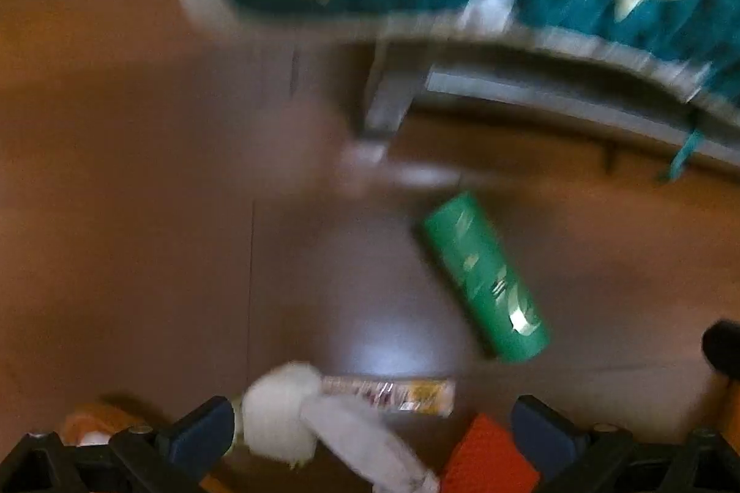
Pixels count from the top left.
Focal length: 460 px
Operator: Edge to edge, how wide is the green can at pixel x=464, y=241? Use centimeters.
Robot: 4.4
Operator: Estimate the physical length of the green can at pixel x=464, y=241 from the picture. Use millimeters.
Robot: 138
